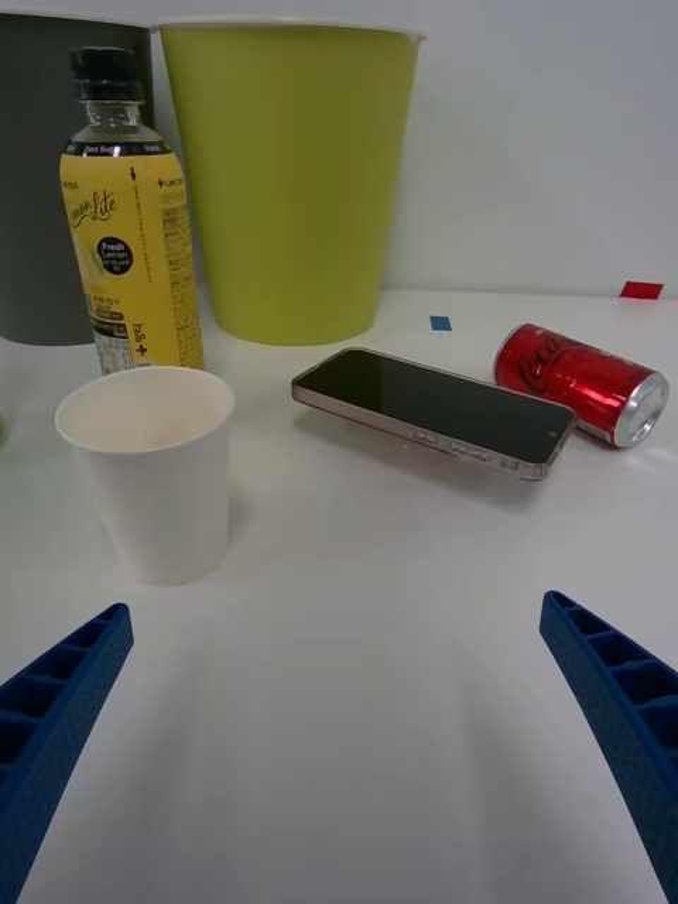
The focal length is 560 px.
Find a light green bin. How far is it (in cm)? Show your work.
Location: (293, 161)
Edges: (260, 341), (291, 22)
Span in the image = √((291 − 260)² + (341 − 22)²) = 321 px
Physical span ≈ 22.8 cm
Depth = focal length × physical span ÷ span in the image = 560 × 22.8 ÷ 321 = 39.8 cm
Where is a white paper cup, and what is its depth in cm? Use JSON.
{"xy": [156, 462], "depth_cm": 20.5}
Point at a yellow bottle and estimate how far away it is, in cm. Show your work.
Location: (126, 205)
Edges: (69, 216), (185, 203)
Span in the image = √((185 − 69)² + (216 − 203)²) = 117 px
Physical span ≈ 6.0 cm
Depth = focal length × physical span ÷ span in the image = 560 × 6.0 ÷ 117 = 28.7 cm
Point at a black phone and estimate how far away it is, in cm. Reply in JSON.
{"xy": [528, 438], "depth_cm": 29.9}
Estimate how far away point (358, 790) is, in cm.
18.5
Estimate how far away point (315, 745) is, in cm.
19.8
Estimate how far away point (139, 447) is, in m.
0.266
